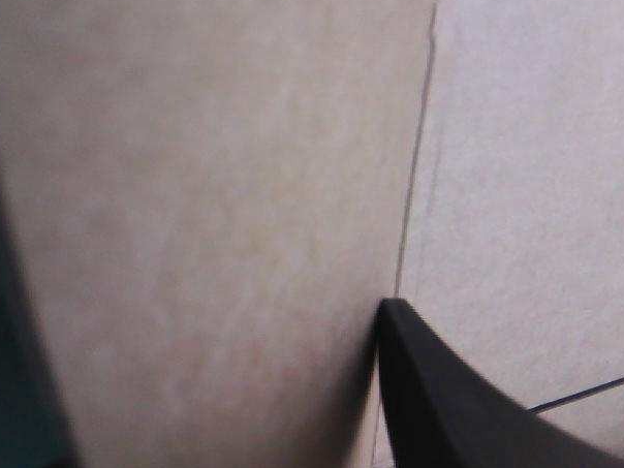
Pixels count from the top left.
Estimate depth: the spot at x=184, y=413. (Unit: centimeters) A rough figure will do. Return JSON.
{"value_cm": 7}

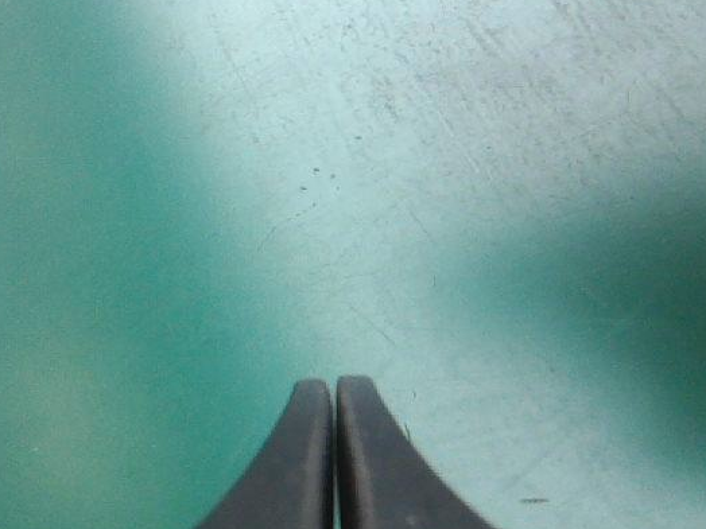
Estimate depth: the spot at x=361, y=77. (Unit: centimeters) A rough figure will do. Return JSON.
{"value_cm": 38}

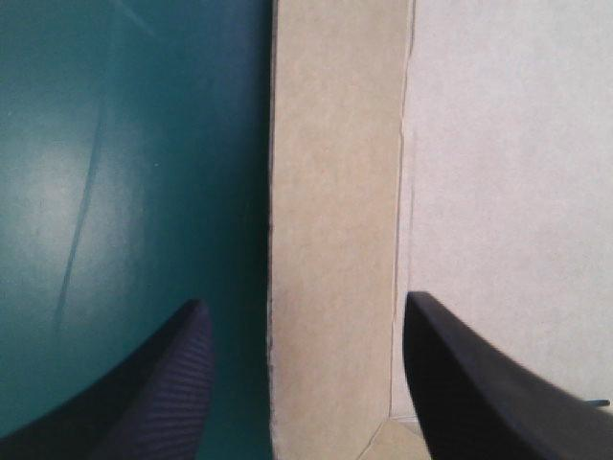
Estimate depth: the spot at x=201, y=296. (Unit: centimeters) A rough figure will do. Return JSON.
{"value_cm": 23}

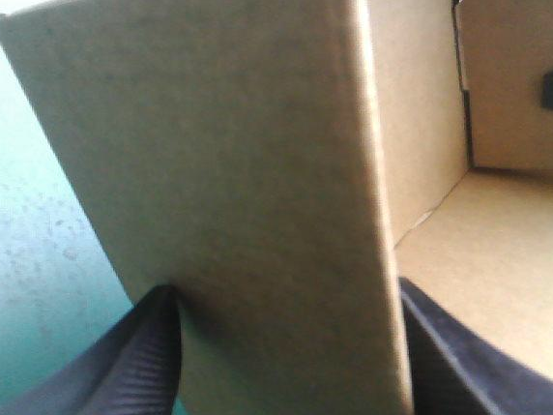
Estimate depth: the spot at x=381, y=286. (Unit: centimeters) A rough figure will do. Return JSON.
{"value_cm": 7}

